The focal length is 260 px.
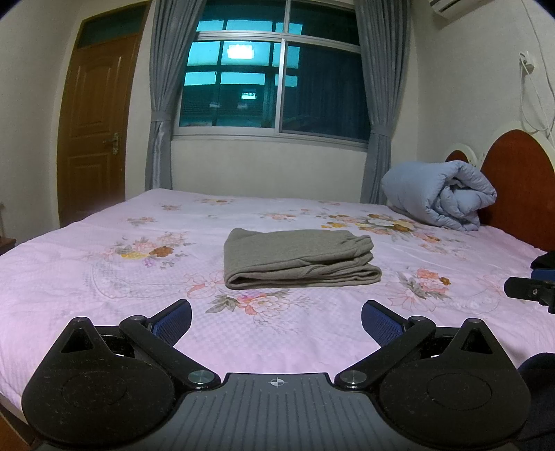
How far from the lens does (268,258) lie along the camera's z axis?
445mm

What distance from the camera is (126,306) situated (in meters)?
0.311

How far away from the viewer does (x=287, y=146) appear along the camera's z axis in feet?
6.278

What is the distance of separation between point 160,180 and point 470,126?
2.216 metres

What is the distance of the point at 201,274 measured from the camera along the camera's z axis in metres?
0.451

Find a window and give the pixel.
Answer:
(274,76)

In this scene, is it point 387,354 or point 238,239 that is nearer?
point 387,354

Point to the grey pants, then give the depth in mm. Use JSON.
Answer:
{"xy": [298, 258], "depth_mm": 442}

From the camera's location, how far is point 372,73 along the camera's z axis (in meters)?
1.682

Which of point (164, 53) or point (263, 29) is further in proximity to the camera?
point (263, 29)

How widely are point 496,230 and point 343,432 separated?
149.7 centimetres

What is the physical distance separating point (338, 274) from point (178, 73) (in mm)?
1952

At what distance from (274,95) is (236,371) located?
208.6 cm

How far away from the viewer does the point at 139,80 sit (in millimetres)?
1595

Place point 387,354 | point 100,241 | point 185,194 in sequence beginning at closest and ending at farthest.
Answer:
1. point 387,354
2. point 100,241
3. point 185,194

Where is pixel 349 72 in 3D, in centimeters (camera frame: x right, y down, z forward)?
(60.4, -144.3, 181.5)

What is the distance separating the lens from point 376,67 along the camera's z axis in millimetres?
1660

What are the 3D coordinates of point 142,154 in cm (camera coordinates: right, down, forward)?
(-107.9, -68.7, 177.0)

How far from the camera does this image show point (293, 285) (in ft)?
1.436
